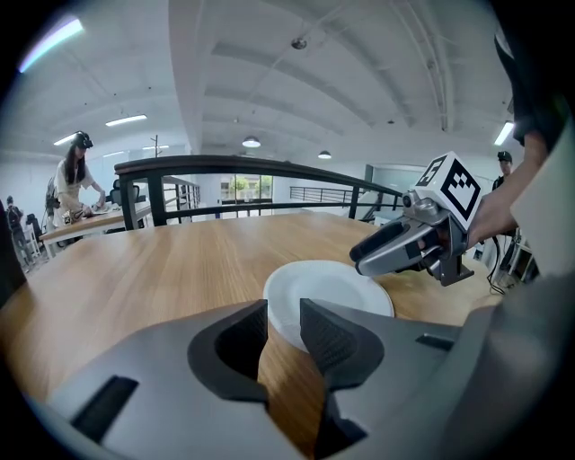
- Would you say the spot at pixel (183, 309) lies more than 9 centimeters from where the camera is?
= Yes
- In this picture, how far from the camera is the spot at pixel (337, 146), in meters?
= 5.663
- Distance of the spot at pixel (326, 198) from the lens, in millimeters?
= 6834
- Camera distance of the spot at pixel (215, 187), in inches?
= 247.9
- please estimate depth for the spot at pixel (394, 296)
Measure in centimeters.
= 15.5
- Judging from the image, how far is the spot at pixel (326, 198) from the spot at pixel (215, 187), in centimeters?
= 578.0
